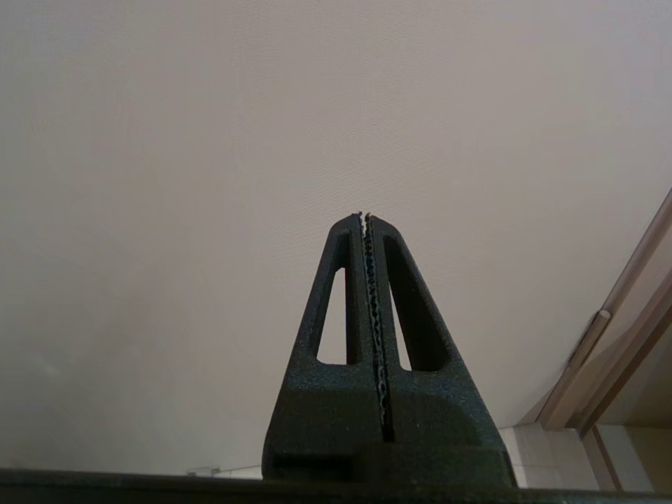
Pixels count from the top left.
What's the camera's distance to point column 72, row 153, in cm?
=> 38.6 centimeters
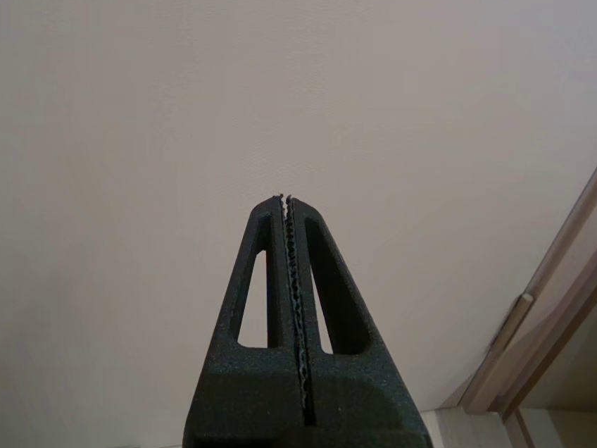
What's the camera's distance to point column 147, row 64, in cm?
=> 35.2 centimeters
